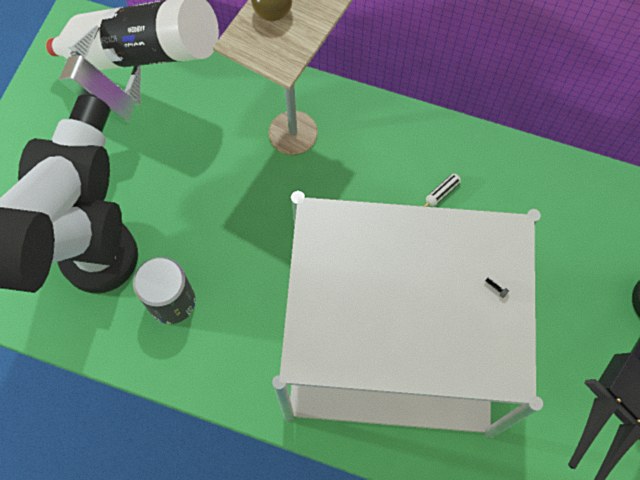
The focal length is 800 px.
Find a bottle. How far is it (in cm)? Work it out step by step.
Pixel: (143, 34)
Edges: (128, 6), (135, 65)
Apparent size = √((135 - 128)² + (65 - 6)²) = 59 px
Actual size ≈ 8.4 cm
Depth = focal length · actual size / apparent size = 800 · 8.4 / 59 = 113.9 cm
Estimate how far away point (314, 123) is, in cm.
133.9
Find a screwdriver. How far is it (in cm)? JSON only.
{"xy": [442, 190], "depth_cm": 128.2}
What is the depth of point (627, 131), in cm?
154.0
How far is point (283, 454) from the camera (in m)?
1.874
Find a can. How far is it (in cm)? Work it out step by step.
Pixel: (164, 290)
Edges: (144, 304), (185, 276)
Apparent size = √((185 - 144)² + (304 - 276)²) = 50 px
Actual size ≈ 7.0 cm
Depth = focal length · actual size / apparent size = 800 · 7.0 / 50 = 112.0 cm
